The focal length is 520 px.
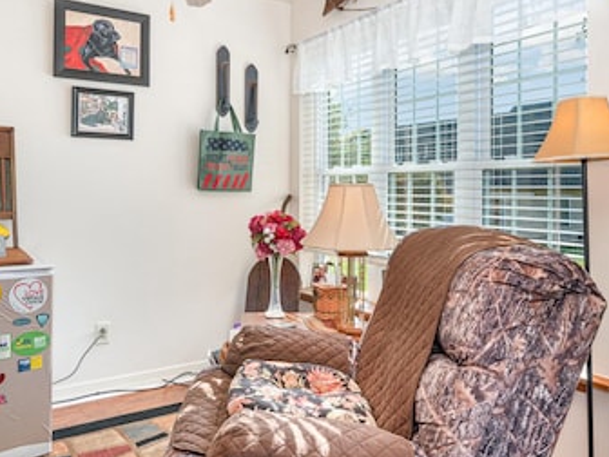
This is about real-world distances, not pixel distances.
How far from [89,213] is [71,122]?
0.52 m

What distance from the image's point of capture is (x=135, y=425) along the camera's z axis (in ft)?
8.86

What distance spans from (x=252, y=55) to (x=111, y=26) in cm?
96

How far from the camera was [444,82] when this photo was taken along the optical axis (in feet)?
8.57

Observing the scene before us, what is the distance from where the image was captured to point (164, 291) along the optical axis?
3.24 meters

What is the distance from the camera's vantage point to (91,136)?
9.51 ft

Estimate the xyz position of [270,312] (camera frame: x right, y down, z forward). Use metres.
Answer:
(-0.16, 0.39, 2.49)

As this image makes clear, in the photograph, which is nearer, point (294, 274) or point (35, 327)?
point (35, 327)

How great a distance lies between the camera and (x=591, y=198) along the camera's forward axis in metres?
2.00

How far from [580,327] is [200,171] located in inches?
96.9

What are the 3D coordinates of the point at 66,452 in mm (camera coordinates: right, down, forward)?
(-1098, 1020, 2403)

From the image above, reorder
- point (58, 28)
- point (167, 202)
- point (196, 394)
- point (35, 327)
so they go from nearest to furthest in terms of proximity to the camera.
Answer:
point (196, 394)
point (35, 327)
point (58, 28)
point (167, 202)

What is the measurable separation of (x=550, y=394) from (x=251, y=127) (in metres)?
2.63

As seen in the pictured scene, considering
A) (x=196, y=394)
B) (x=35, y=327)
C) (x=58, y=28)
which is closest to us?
(x=196, y=394)

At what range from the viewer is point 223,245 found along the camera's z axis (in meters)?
3.45

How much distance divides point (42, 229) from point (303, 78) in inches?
73.7

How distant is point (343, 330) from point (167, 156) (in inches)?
62.6

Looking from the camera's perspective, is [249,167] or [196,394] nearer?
[196,394]

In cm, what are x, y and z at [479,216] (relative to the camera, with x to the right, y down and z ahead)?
(81, -6, 250)

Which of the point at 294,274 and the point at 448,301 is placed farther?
the point at 294,274

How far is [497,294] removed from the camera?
4.23 feet

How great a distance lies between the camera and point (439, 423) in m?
1.25

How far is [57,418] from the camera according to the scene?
278 cm
